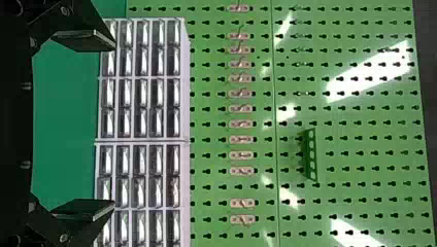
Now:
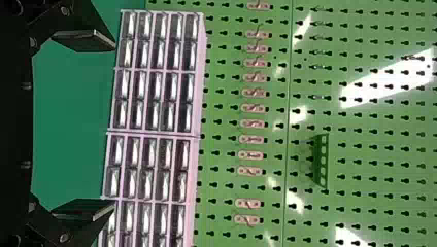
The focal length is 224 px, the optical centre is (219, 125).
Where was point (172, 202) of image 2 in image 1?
[166, 208]
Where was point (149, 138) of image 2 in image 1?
[139, 145]
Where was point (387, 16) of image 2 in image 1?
[361, 12]
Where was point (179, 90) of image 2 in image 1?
[166, 95]
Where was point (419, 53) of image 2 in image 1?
[394, 45]
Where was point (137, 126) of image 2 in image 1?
[125, 134]
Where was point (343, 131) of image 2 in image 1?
[329, 124]
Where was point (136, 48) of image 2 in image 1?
[119, 57]
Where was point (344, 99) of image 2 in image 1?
[328, 93]
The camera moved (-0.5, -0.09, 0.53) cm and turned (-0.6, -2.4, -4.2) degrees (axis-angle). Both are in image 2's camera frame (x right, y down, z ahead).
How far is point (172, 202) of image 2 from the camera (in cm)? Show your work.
In image 1: (166, 208)
Lens distortion: small
Without the rotation = (166, 208) rotated by (0.6, 2.4, 4.2) degrees = (170, 201)
Parallax in x = 170 − 172 = -2 px, too small to triangulate
Depth by eye ≈ 54.0 cm
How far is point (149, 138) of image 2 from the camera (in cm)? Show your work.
In image 1: (139, 145)
Lens distortion: small
Without the rotation = (139, 145) rotated by (0.6, 2.4, 4.2) degrees = (148, 137)
Parallax in x = 148 − 149 = -1 px, too small to triangulate
Depth by eye ≈ 56.0 cm
